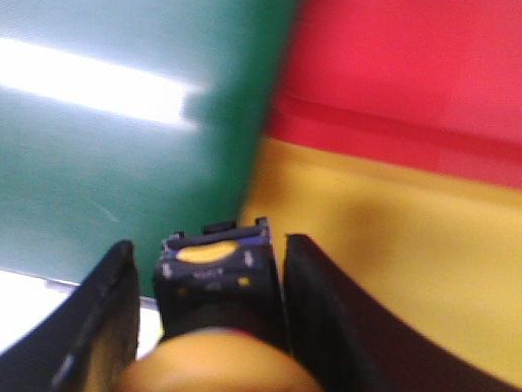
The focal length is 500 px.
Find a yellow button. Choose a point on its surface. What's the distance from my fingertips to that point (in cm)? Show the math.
Where the fingertips would meet: at (219, 278), depth ~ 11.7 cm
Yellow button: at (206, 254), depth ~ 11.3 cm
Ahead = object depth - fingertip depth = 11.3 - 11.7 = -0.4 cm
Right of the fingertips ~ -0.3 cm
Down from the fingertips ~ -0.7 cm
Straight-line distance = sqrt(ahead**2 + right**2 + down**2) = sqrt((-0.4)**2 + (-0.3)**2 + (-0.7)**2) = 0.9 cm
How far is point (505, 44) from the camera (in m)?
0.27
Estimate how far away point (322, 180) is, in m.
0.28
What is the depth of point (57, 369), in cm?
6.7
